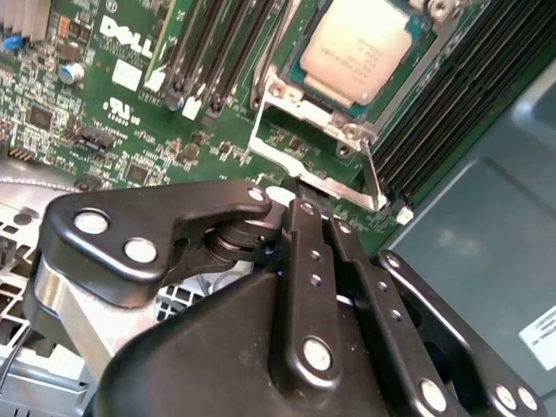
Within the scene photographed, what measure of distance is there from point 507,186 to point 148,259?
17.2 cm

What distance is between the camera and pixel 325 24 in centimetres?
15.7

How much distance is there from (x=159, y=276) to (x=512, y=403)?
8.6cm

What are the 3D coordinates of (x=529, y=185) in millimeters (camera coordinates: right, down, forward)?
(116, -10, 157)

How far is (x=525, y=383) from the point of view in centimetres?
9.0

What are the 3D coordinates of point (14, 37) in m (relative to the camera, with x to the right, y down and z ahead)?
(-0.126, -0.081, 0.163)

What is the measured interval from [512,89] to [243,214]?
6.58 inches

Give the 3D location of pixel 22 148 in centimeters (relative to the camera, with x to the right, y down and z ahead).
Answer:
(-15.0, -3.4, 20.0)

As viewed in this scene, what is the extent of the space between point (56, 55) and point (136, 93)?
42 millimetres

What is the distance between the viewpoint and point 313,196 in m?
0.144

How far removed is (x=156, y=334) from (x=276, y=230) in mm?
60

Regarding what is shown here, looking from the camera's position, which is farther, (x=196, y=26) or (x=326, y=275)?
(x=196, y=26)

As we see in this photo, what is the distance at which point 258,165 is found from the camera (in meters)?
0.206

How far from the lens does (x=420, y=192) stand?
8.40 inches

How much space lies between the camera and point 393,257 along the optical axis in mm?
126

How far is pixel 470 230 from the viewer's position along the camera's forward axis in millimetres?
177

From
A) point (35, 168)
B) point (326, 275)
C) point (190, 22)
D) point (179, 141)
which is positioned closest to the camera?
point (326, 275)

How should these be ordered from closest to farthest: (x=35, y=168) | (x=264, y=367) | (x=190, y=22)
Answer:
(x=264, y=367) → (x=190, y=22) → (x=35, y=168)

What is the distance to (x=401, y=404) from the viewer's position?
64 mm

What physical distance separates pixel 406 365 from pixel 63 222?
74mm

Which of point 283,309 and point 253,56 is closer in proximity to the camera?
point 283,309

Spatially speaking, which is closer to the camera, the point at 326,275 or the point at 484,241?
the point at 326,275

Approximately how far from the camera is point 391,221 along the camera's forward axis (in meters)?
0.227
